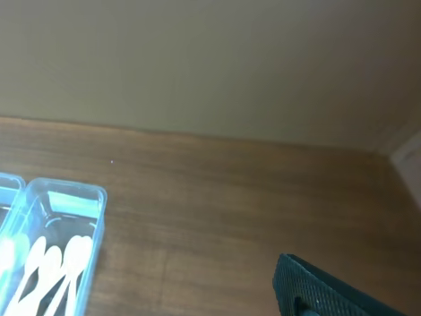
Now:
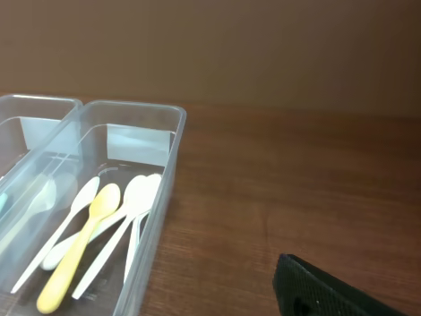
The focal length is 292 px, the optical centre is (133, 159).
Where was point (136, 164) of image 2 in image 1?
[75, 215]
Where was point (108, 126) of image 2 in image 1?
[49, 193]
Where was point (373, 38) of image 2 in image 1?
[269, 92]
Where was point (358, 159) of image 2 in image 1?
[244, 198]
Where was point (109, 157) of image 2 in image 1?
[53, 210]
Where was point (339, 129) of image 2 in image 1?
[240, 162]
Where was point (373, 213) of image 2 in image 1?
[237, 254]
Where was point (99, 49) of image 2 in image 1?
[38, 85]
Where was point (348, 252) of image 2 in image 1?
[212, 290]
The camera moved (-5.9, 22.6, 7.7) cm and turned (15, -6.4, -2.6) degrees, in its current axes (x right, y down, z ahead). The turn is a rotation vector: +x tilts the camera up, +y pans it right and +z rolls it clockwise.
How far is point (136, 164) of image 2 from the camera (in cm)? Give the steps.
Match in image 1: (75, 215)
Lens distortion: small
Corrected for the turn = (75, 215) rotated by (-15, 6.4, 2.6) degrees = (100, 297)
Disparity in y = 297 - 164 = 133 px
Pixels from centre = 297 - 159 = 138 px
Depth = (focal length * move down - pixels from centre * move ahead) / disparity = (292 * 22.6 - 138 * 7.7) / 133 = (6599.2 - 1062.6) / 133 = 5536.6 / 133 = 41.6 cm
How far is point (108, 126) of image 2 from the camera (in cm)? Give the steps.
Match in image 1: (49, 193)
Lens distortion: small
Corrected for the turn = (49, 193) rotated by (-15, 6.4, 2.6) degrees = (76, 269)
Disparity in y = 269 - 126 = 143 px
Pixels from centre = 269 - 159 = 110 px
Depth = (focal length * move down - pixels from centre * move ahead) / disparity = (292 * 22.6 - 110 * 7.7) / 143 = (6599.2 - 847) / 143 = 5752.2 / 143 = 40.2 cm
